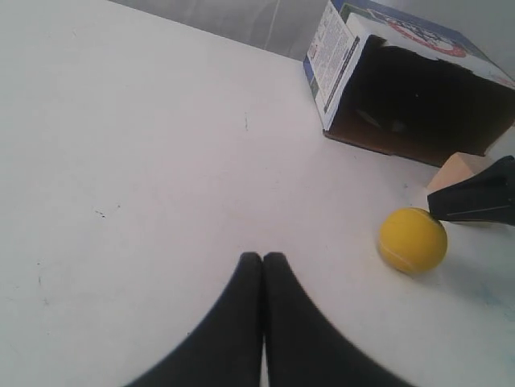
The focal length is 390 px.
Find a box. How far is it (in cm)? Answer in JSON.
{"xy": [403, 86], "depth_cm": 49.7}
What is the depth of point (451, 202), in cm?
33.1
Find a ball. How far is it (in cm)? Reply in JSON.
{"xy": [412, 237], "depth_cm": 34.1}
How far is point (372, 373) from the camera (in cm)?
6.2
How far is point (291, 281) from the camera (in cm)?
9.7
